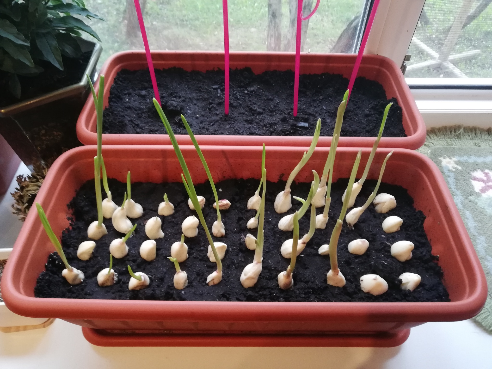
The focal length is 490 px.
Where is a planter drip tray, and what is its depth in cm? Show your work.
Position in the image: (249, 339)
Edges: (82, 332), (404, 339)
Span in pixels = √((404 − 82)² + (339 − 332)²) = 322 px
Physical span ≈ 30.8 cm
Depth = focal length × physical span ÷ span in pixels = 490 × 30.8 ÷ 322 = 46.9 cm
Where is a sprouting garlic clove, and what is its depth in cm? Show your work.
Position in the image: (373, 284)
Edges: (360, 280), (387, 289)
Span in pixels = √((387 − 360)² + (289 − 280)²) = 28 px
Physical span ≈ 2.5 cm
Depth = focal length × physical span ÷ span in pixels = 490 × 2.5 ÷ 28 = 43.8 cm
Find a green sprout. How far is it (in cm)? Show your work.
Position in the image: (52, 236)
Edges: (36, 202), (70, 270)
Span in pixels = √((70 − 36)² + (270 − 202)²) = 76 px
Physical span ≈ 6.2 cm
Depth = focal length × physical span ÷ span in pixels = 490 × 6.2 ÷ 76 = 40.0 cm
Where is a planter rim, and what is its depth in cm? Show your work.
Position in the image: (253, 307)
Edges: (8, 269), (483, 279)
Span in pixels = √((483 − 8)² + (279 − 269)²) = 475 px
Physical span ≈ 38.3 cm
Depth = focal length × physical span ÷ span in pixels = 490 × 38.3 ÷ 475 = 39.5 cm
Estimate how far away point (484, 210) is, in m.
0.620
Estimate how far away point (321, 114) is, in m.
0.590
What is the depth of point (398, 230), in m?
0.489
